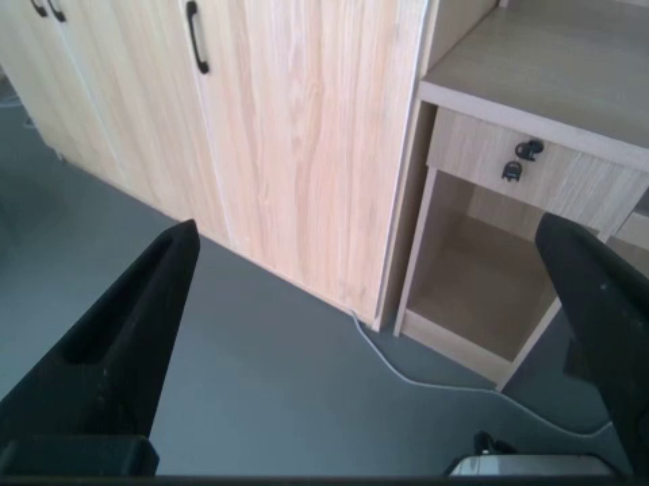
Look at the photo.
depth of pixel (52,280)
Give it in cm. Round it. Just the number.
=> 117
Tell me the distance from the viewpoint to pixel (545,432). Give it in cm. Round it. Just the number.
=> 95
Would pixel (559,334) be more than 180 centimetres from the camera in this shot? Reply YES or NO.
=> NO
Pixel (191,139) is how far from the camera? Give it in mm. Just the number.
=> 939
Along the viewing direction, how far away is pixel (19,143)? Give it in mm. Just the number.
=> 1514
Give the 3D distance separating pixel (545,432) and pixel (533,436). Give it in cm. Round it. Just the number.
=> 3
